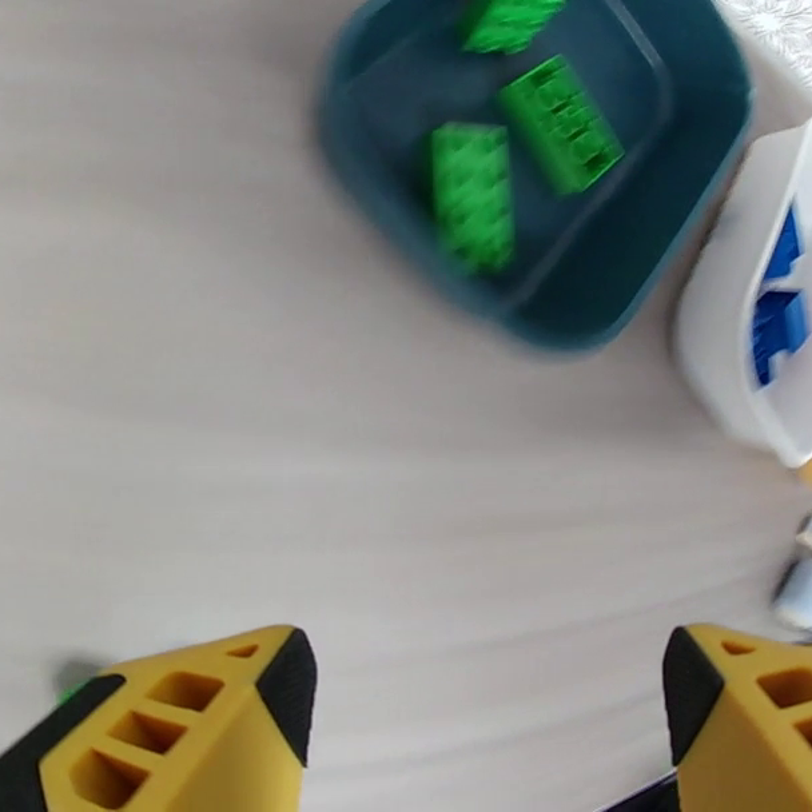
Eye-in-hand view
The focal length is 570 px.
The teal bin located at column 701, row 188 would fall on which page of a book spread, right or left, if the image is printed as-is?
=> right
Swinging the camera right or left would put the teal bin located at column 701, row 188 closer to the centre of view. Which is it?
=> right
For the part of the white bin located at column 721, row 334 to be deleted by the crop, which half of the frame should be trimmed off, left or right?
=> right
